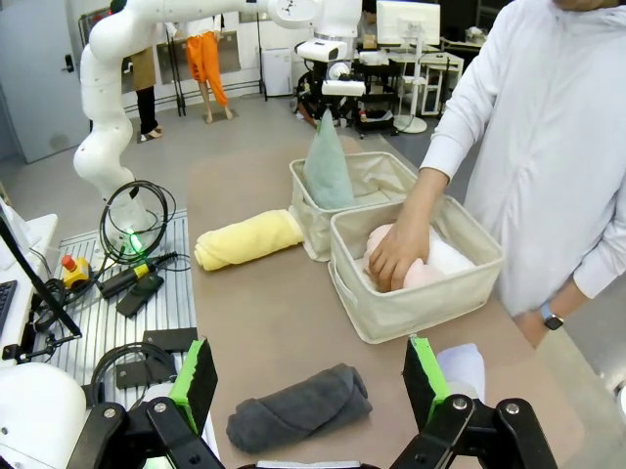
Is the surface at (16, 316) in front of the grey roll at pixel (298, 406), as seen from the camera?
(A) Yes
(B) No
B
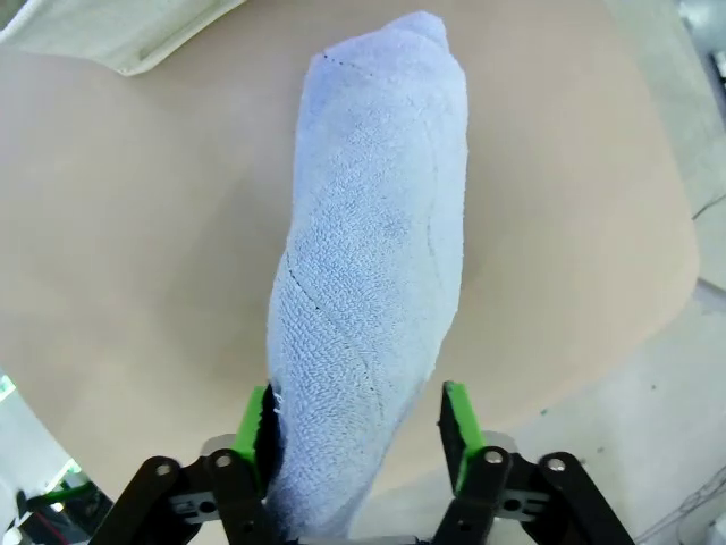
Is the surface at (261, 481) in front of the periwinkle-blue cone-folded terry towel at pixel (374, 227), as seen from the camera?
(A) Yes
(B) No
A
